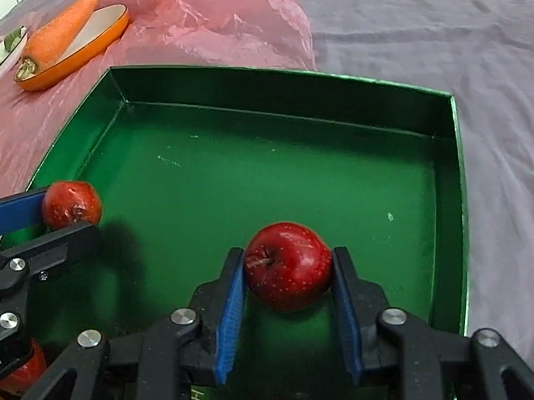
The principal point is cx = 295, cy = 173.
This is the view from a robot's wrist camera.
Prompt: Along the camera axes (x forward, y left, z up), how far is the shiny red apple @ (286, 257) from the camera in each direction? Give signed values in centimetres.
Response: (10.2, 0.0, -2.7)

